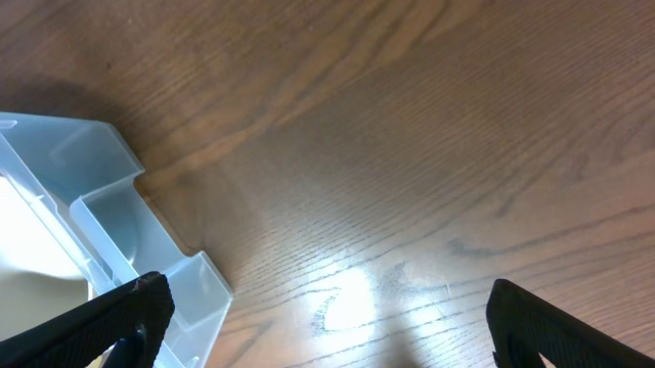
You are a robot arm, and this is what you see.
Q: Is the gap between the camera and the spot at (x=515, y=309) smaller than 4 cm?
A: no
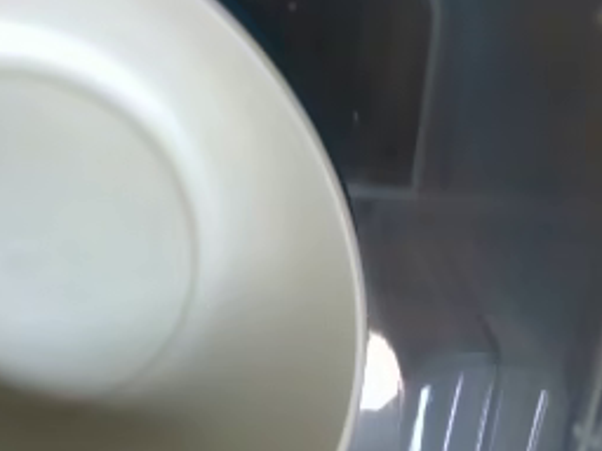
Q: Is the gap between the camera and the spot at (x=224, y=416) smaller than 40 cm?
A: yes
